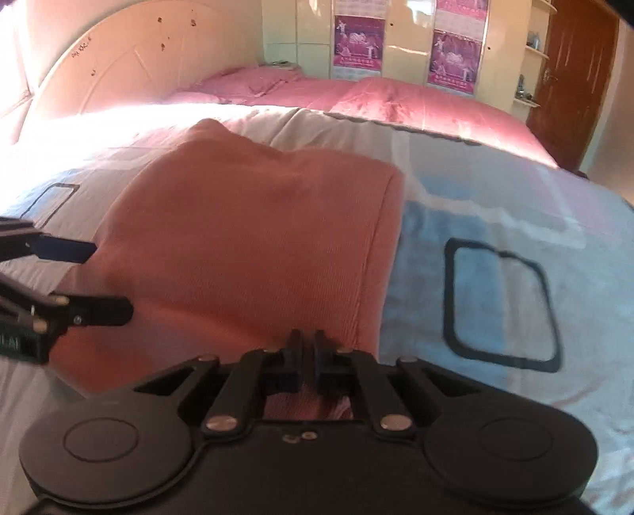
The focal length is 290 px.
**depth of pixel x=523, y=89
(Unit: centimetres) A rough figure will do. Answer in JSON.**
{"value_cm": 178}

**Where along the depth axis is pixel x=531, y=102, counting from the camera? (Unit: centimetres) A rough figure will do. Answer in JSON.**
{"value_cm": 182}

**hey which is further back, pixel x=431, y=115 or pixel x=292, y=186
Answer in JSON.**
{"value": "pixel x=431, y=115"}

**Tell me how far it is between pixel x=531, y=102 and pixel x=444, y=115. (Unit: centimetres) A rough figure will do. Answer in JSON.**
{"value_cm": 184}

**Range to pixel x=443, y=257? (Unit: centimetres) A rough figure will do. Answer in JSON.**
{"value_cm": 20}

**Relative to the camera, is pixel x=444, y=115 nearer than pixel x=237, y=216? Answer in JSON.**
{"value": false}

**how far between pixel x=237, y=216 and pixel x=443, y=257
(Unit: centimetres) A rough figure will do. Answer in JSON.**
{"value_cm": 15}

